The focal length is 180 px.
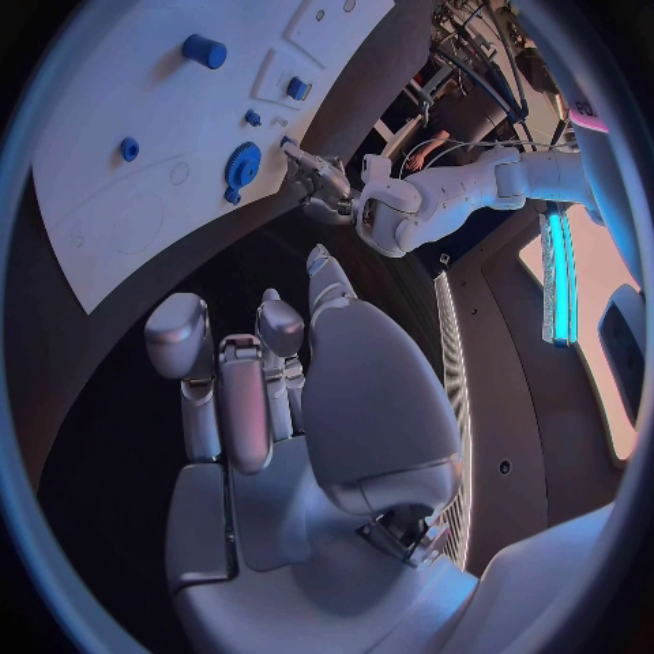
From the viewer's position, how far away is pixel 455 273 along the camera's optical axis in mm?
2244

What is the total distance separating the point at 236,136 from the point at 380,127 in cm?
157.8

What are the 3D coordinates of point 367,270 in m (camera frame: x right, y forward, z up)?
(0.326, 1.294, 0.328)

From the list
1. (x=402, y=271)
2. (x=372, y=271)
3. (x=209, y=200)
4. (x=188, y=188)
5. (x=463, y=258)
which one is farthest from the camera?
(x=463, y=258)

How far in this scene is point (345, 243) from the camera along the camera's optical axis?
1239 millimetres

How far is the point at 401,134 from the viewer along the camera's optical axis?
106.8 centimetres

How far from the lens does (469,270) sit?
202.1cm

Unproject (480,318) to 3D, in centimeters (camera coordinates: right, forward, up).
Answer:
(167.0, 152.2, 7.1)

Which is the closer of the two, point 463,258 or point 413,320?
point 413,320

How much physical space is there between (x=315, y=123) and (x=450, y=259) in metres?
2.96

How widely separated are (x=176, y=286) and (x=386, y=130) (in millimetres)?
1685

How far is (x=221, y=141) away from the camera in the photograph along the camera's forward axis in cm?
15.6

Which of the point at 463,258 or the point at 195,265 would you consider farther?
the point at 463,258

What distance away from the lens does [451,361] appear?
157.5cm

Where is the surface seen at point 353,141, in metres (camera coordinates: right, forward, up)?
(0.106, 0.500, 0.506)

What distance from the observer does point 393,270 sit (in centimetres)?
161.1

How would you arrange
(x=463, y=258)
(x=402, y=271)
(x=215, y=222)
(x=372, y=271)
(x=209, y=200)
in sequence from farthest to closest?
1. (x=463, y=258)
2. (x=402, y=271)
3. (x=372, y=271)
4. (x=215, y=222)
5. (x=209, y=200)

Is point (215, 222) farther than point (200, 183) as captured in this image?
Yes

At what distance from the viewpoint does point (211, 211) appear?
0.770 ft

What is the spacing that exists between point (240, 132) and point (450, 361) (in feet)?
6.73

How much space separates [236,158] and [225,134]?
3.6 cm

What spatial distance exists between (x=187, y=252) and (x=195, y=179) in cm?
12.4

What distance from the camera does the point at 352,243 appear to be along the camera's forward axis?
1305 millimetres
